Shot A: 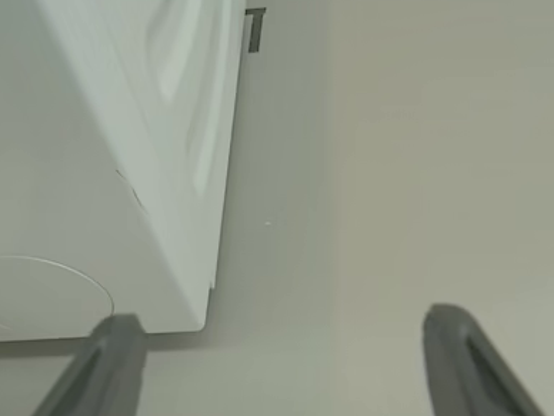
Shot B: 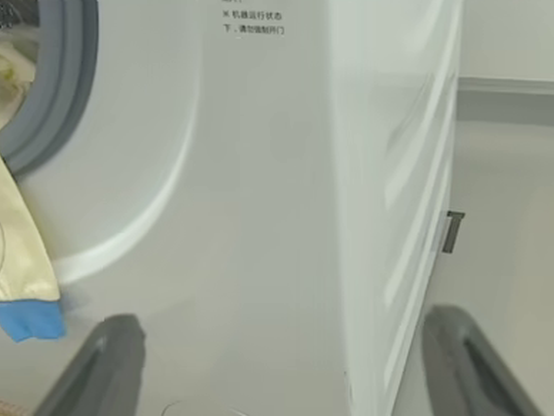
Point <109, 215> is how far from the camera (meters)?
0.448 m

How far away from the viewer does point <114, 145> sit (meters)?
0.413 m

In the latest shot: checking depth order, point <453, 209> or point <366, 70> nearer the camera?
point <366, 70>

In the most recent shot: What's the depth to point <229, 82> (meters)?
0.336 m

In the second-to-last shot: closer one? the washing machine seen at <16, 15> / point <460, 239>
the washing machine seen at <16, 15>

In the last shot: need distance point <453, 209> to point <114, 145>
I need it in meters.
0.566 m

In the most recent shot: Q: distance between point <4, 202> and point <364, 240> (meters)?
0.236 m

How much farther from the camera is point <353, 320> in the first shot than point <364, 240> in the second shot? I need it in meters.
0.117 m

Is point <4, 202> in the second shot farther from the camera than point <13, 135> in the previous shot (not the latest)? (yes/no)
yes

